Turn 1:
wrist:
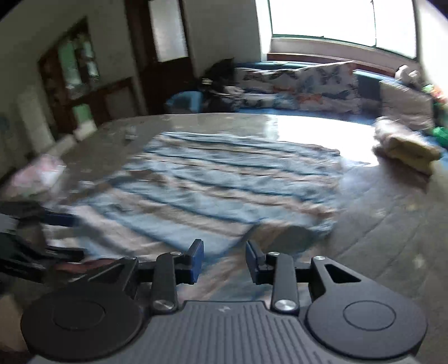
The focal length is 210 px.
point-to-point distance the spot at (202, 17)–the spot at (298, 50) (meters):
1.2
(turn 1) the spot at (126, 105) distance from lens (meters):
2.6
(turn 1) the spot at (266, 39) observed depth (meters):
1.8
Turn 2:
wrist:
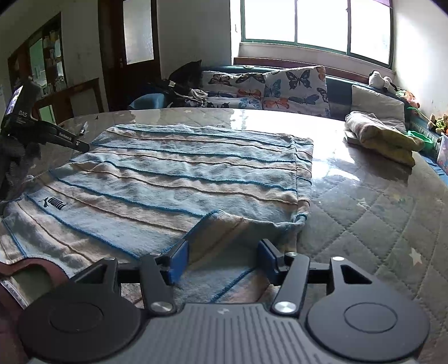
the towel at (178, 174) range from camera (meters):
0.3
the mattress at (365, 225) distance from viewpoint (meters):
0.2
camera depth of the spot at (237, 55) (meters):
2.2
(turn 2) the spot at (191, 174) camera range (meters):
0.3
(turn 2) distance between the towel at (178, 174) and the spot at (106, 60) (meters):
2.8
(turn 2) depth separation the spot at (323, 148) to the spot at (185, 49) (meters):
1.5
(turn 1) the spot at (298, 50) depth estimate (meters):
2.0
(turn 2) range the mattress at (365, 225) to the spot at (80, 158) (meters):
0.5
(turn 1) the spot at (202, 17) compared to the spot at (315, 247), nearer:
spot at (315, 247)
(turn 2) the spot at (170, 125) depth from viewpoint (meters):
0.5
